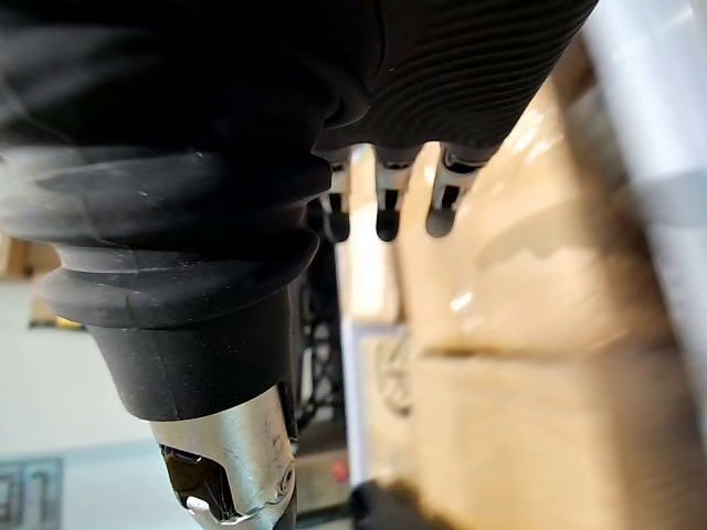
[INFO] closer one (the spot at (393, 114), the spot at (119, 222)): spot at (119, 222)
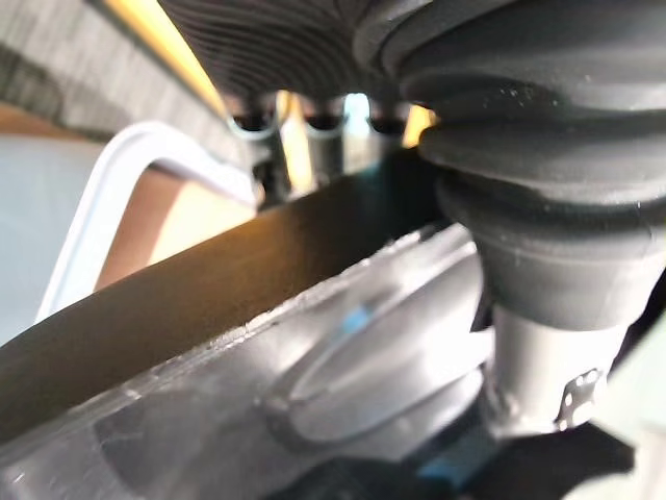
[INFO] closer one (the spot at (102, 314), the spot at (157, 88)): spot at (102, 314)
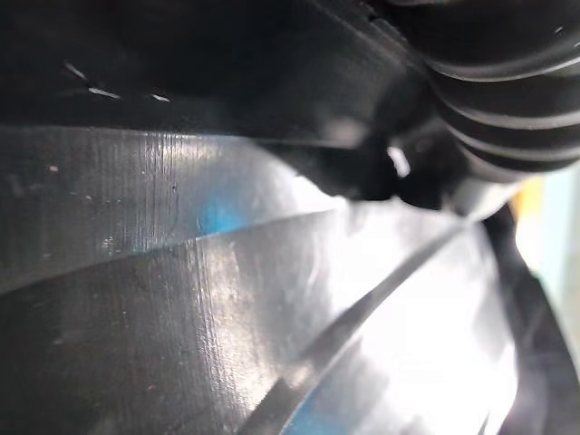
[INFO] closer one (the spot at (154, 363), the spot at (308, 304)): spot at (154, 363)
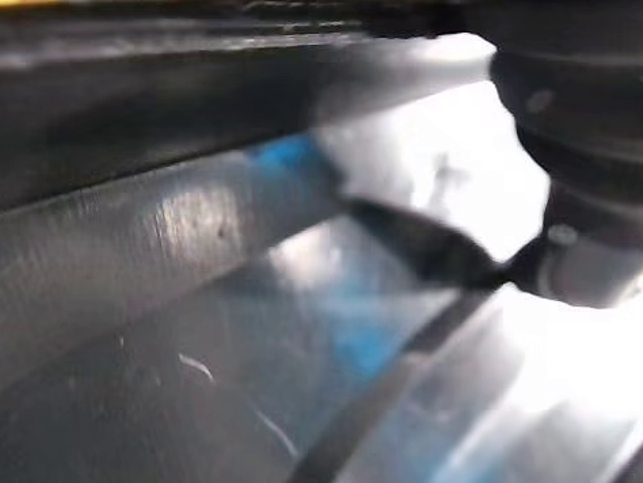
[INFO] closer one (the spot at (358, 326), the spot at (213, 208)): spot at (213, 208)
